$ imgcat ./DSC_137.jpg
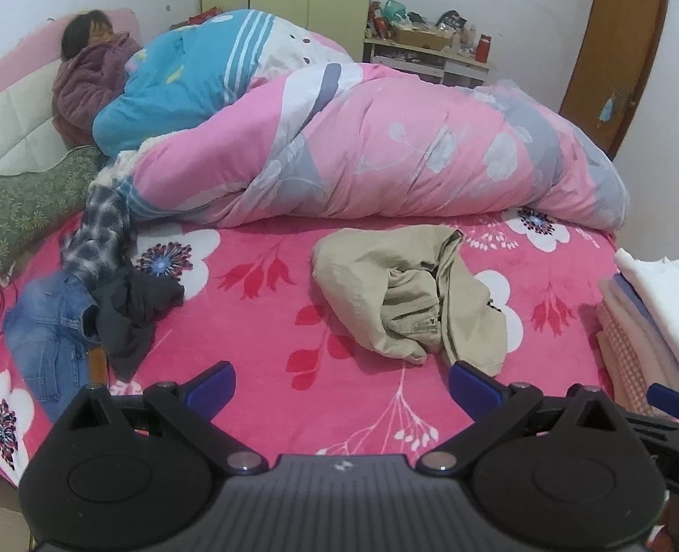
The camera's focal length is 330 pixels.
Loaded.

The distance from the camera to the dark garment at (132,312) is 42.9 centimeters.
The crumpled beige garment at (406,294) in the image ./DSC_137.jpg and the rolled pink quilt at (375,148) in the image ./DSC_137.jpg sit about 23.7 centimeters from each other.
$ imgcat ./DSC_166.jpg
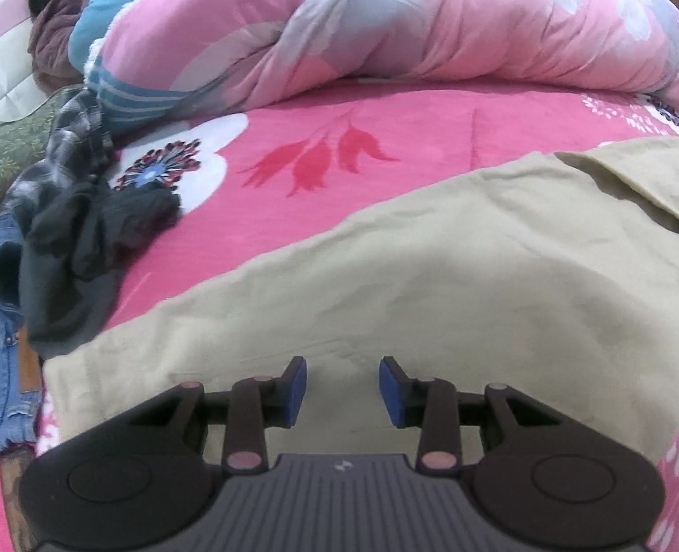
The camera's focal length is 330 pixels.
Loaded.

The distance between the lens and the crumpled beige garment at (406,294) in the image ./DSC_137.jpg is 46.1 centimeters.
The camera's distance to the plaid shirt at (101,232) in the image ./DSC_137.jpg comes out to 47.1 centimeters.
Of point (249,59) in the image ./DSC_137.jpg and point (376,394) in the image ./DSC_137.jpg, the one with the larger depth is point (249,59) in the image ./DSC_137.jpg.
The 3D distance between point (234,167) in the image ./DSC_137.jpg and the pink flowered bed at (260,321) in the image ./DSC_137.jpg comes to 25.1 centimeters.
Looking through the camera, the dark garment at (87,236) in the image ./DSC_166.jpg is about 23.0 centimeters away.
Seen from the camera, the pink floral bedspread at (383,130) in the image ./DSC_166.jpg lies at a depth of 35.2 centimeters.
